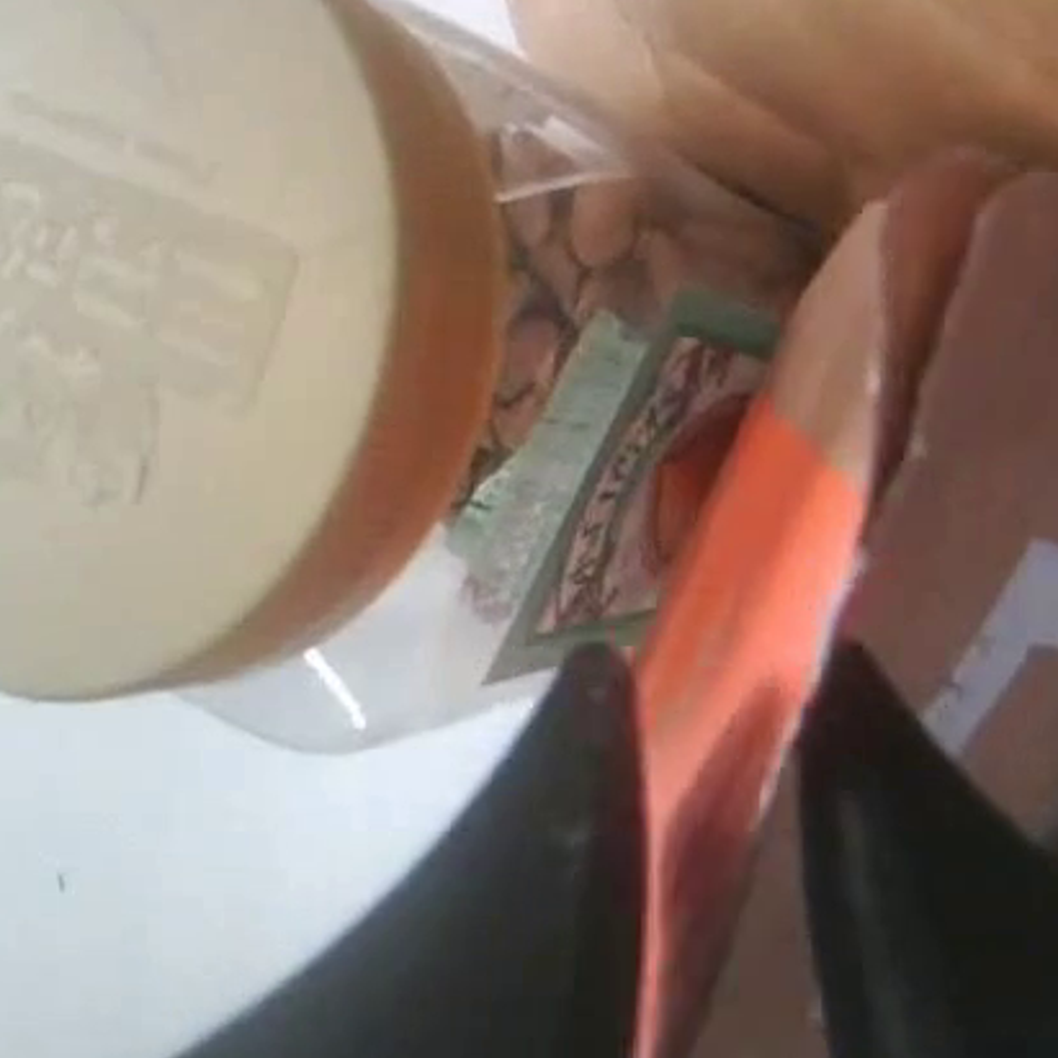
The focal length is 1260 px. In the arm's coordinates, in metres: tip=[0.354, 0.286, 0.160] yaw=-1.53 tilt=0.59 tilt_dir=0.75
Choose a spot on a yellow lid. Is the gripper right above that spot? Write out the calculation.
Yellow lid: at (214, 492)
Spot straight below the gripper: (975, 622)
Gap right in the picture ≈ -0.045 m
Gap up in the picture ≈ 0.023 m
Picture right, in the arm's axes = (cos(yaw), sin(yaw)) = (cos(-1.53), sin(-1.53)) = (0.041, -0.999)
Picture up, in the arm's axes = (-sin(yaw), cos(yaw)) = (0.999, 0.041)
Move = gap right × picture right + gap up × picture up = -0.045 × (0.041, -0.999) + 0.023 × (0.999, 0.041) = (0.021, 0.046) m
New position = tip + move = (0.354, 0.286) + (0.021, 0.046) = (0.375, 0.332) m
Length of the move = √(0.021² + 0.046²) = 0.051 m
Lined up (within 0.02 m)? 0.051 ≥ 0.02, so no
